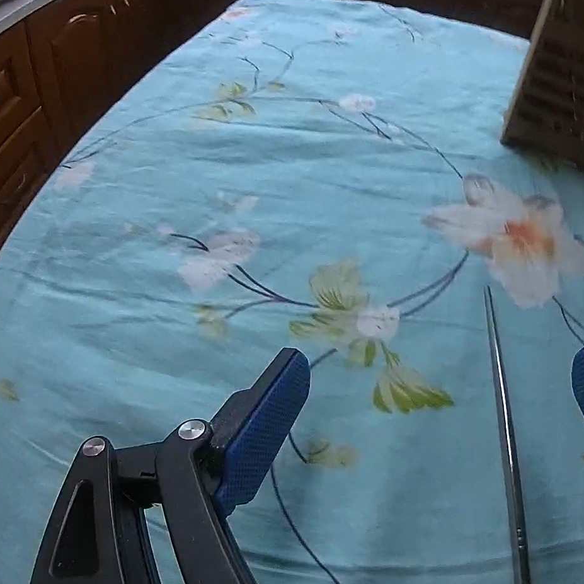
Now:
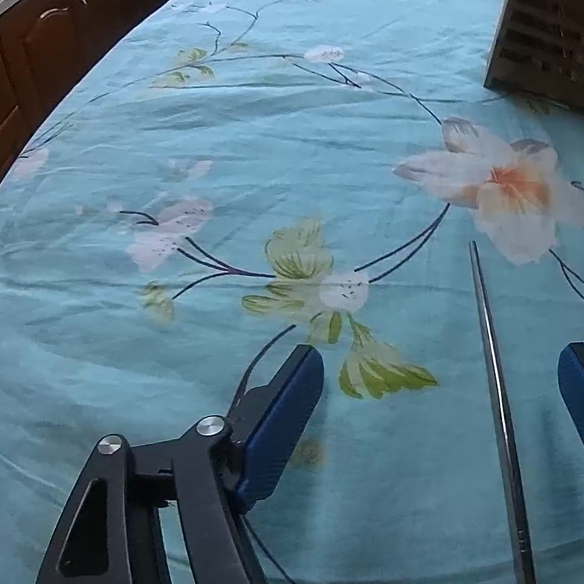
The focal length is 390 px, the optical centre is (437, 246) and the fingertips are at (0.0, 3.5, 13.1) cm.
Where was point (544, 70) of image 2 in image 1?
[556, 130]
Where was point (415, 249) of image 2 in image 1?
[438, 291]
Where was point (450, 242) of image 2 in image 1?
[468, 286]
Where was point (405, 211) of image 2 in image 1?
[430, 256]
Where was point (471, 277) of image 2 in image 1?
[485, 316]
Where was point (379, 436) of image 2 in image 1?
[405, 445]
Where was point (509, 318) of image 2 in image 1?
[515, 353]
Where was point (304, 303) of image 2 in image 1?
[344, 331]
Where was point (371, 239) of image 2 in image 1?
[401, 279]
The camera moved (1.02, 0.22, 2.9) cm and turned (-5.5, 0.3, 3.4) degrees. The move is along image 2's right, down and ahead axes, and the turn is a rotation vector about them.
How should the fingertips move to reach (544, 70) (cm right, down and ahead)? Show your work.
Same point in image 1: (556, 130)
Lens distortion: too large to triangulate
Depth ≈ 25.6 cm
Right of the camera ≈ 7.8 cm
Down from the camera ≈ -12.9 cm
From the fingertips = (right, down, depth) − fingertips = (7.8, -12.9, 25.6) − (0.0, 3.5, 13.1) = (7.8, -16.4, 12.5) cm
Is that point where the fingertips would close? no
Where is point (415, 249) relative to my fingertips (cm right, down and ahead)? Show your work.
Same point in image 1: (438, 291)
Lens distortion: small
With the camera's turn undone = (438, 291) rotated by (5.5, -0.3, -3.4) degrees = (438, 253)
Shift in x = 438 − 415 = 23 px
Pixels from centre = 438 − 437 = 1 px
Depth = (focal length × move right − pixels from centre × move ahead) ÷ shift = (390 × 1.02 − 1 × 2.9) ÷ 23 = (397.8 − 2.9) ÷ 23 = 394.9 ÷ 23 = 17.2 cm
Right of the camera = (x − centre x) × depth ÷ focal length = (415 − 437) × 17.2 ÷ 390 = -1.0 cm
Down from the camera = (y − centre y) × depth ÷ focal length = (249 − 246) × 17.2 ÷ 390 = 0.1 cm
From the fingertips = (right, down, depth) − fingertips = (-1.0, 0.1, 17.2) − (0.0, 3.5, 13.1) = (-1.0, -3.4, 4.1) cm
Is that point where the fingertips would close? no
